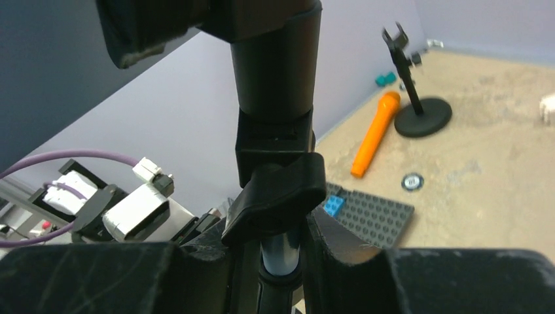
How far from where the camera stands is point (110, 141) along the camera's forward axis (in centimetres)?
64.7

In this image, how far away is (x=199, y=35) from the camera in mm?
616

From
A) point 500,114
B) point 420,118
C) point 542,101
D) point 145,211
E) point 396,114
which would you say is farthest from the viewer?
point 396,114

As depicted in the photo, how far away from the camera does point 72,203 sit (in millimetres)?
438

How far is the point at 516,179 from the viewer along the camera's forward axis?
42.2 cm

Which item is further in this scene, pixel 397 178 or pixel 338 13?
pixel 338 13

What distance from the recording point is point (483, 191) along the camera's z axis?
1.438 feet

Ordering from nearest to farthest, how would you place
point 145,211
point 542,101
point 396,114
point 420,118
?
point 145,211 < point 542,101 < point 420,118 < point 396,114

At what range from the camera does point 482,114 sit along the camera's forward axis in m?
0.530

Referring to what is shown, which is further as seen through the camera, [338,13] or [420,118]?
[338,13]

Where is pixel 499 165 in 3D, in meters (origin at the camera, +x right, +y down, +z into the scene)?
(0.348, 0.007, 0.451)

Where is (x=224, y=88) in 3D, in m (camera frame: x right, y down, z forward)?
(-0.141, -0.174, 0.684)

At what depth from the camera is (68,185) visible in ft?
1.504

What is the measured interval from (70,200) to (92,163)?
244mm

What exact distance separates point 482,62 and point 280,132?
713 mm

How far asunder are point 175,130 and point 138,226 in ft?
1.703

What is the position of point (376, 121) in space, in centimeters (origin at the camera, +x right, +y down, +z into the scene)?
(21.1, -8.9, 63.9)

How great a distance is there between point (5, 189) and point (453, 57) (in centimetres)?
104.4

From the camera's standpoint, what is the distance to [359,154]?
61.0 cm

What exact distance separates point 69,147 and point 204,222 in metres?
0.550

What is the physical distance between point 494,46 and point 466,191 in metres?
0.388

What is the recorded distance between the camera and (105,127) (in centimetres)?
63.0
